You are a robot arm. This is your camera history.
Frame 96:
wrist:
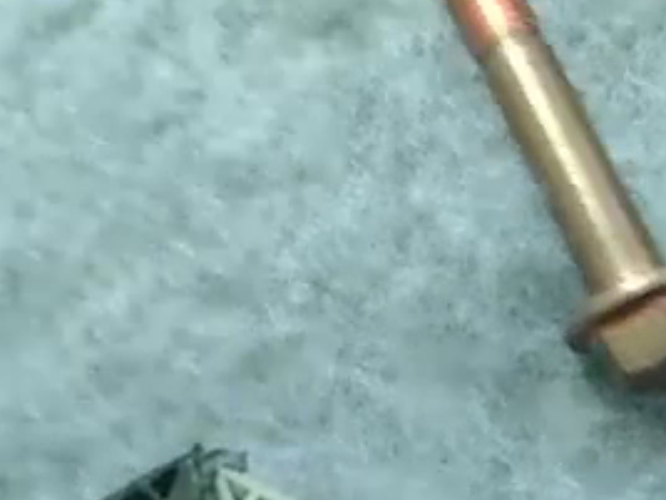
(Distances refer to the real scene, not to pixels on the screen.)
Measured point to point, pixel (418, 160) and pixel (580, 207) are 1 inch apart.
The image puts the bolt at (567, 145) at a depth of 6 inches.
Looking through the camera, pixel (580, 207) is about 6 inches away.
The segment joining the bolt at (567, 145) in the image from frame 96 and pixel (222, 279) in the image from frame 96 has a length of 2 inches.
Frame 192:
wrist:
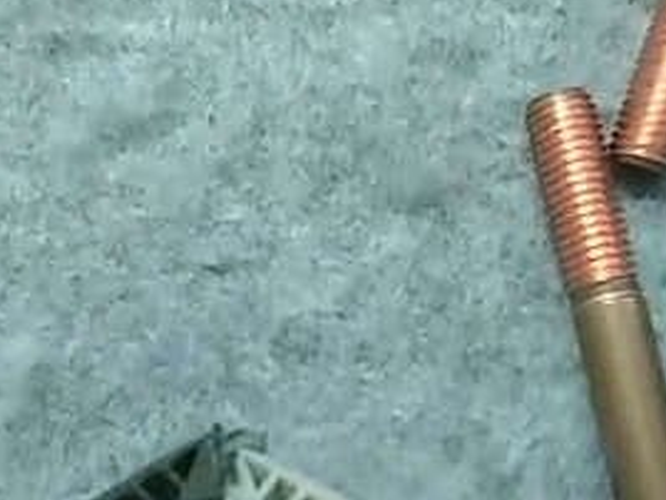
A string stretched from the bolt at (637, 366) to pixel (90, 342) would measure 3 inches.
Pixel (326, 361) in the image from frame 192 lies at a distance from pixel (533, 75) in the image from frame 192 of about 2 inches.
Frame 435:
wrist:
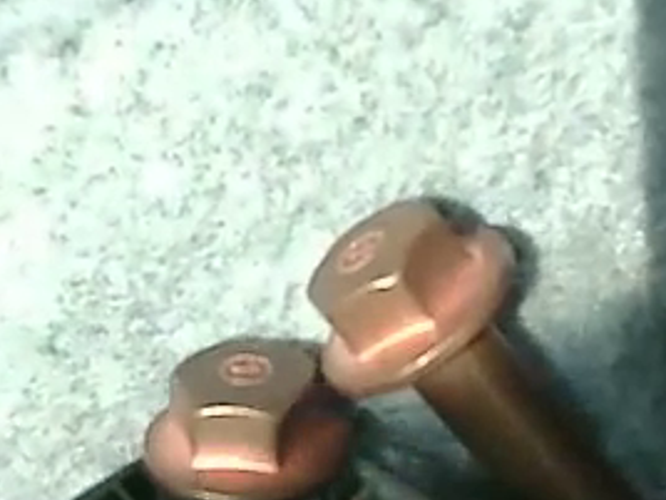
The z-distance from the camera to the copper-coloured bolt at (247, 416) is 4 inches.
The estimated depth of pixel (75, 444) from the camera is 5 inches.
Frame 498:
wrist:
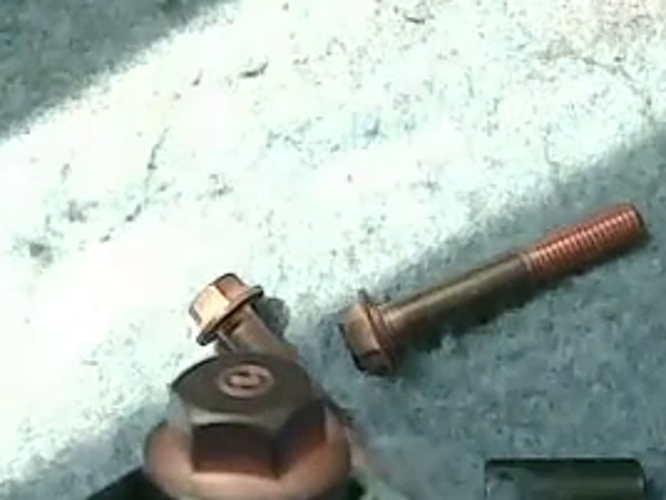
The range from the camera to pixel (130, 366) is 11 inches.
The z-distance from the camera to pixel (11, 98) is 12 inches.
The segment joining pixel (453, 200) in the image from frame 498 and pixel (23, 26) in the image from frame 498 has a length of 5 inches.
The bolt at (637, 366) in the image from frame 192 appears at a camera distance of 6 inches.
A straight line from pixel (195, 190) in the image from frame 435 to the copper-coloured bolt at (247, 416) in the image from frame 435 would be 1 inch long.
